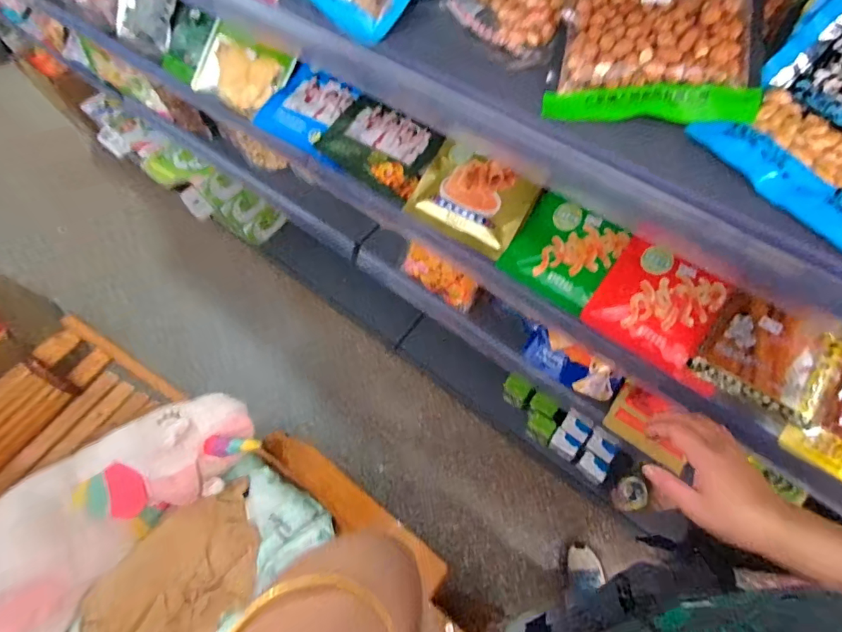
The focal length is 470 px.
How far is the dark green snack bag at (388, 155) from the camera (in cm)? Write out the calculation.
Edge pixels: (338, 118), (424, 172)
Real span ≈ 15.5 cm
Span in the image = √((424 - 338)² + (172 - 118)²) = 102 px
Depth = focal length × real span / span in the image = 470 × 15.5 / 102 = 71.4 cm
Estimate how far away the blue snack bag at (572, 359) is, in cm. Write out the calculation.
Edge pixels: (529, 337), (616, 392)
Real span ≈ 17.6 cm
Span in the image = √((616 - 529)² + (392 - 337)²) = 103 px
Depth = focal length × real span / span in the image = 470 × 17.6 / 103 = 80.3 cm
